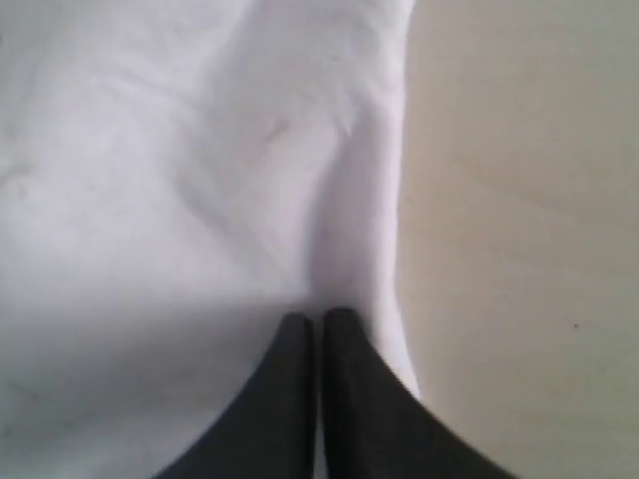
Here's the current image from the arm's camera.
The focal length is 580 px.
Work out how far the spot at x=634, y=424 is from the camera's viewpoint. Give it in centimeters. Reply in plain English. About 12.2 cm.
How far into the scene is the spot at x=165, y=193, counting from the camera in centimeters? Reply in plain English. About 12.4 cm.
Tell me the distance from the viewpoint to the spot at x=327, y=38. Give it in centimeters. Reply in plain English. Roughly 11.4 cm.
